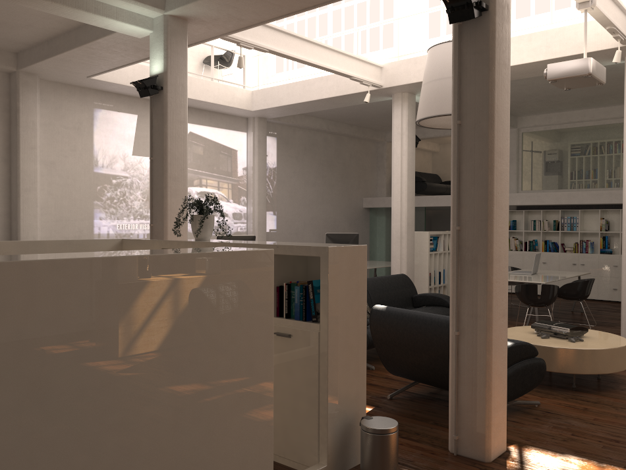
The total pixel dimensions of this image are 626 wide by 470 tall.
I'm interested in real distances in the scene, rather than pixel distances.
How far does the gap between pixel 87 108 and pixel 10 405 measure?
10976 millimetres

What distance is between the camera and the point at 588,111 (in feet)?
54.0

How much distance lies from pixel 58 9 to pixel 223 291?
547 cm

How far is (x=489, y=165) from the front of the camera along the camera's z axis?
16.7ft

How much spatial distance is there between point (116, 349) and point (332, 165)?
637 inches

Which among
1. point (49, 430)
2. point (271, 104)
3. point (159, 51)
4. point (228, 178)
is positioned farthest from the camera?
point (228, 178)

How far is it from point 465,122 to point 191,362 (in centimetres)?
318

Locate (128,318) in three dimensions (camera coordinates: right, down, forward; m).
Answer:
(-1.06, 0.48, 3.36)

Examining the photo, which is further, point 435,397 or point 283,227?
point 283,227

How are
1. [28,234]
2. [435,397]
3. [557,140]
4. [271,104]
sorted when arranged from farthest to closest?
[557,140], [271,104], [28,234], [435,397]

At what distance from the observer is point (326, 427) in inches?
188

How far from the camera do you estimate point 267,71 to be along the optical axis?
1624 cm

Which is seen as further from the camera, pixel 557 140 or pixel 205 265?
pixel 557 140

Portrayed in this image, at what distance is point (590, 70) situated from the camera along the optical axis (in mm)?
7392

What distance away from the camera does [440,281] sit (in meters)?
14.2

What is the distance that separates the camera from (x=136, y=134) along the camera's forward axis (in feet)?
44.6

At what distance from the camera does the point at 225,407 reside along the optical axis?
393cm

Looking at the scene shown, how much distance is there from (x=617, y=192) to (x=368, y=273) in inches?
336

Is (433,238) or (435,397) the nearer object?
(435,397)

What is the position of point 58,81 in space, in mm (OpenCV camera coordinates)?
(-5259, -3170, 12066)

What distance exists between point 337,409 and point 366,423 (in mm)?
263

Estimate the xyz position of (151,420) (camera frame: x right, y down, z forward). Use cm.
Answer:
(-96, 111, 349)

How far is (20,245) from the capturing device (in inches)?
230
